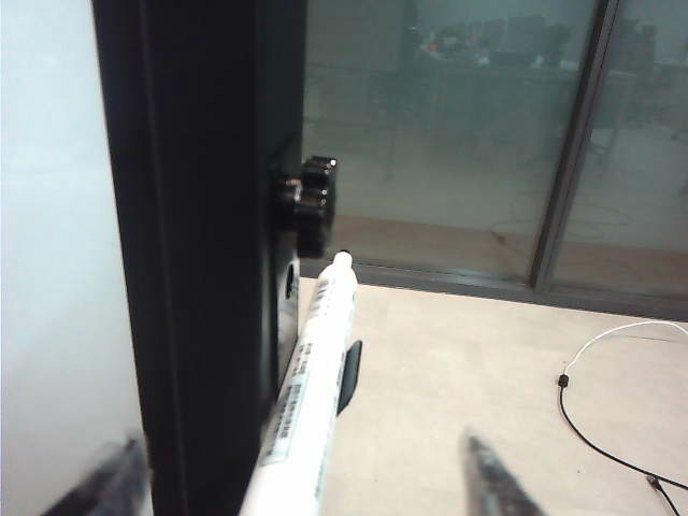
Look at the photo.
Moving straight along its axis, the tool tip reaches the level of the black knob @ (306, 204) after 25 millimeters.
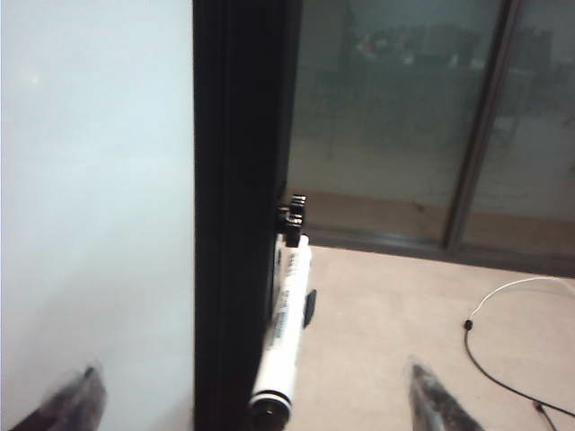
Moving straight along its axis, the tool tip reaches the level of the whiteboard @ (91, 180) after 96 millimeters.
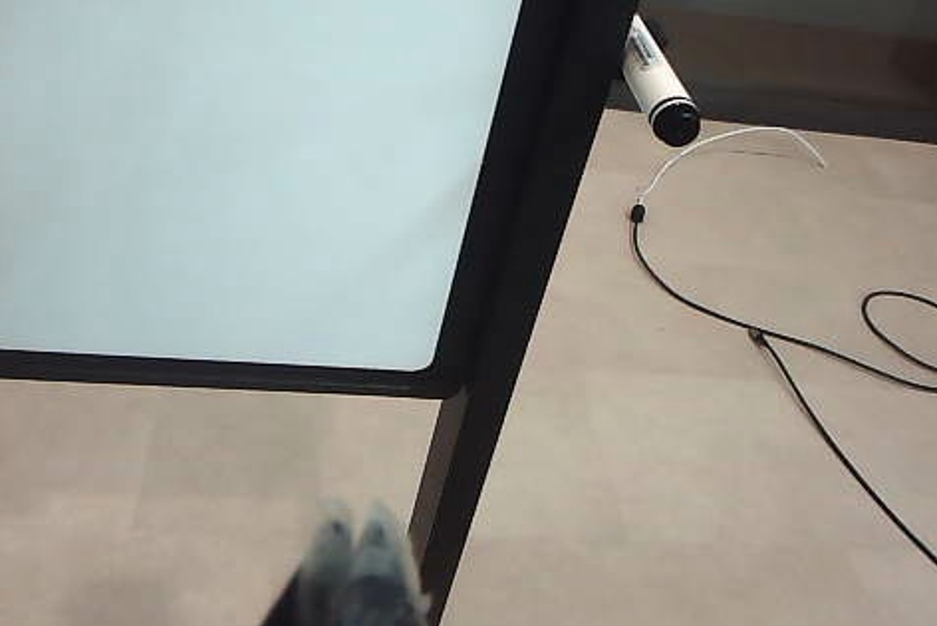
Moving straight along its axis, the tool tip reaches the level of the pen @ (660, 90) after 211 millimeters.
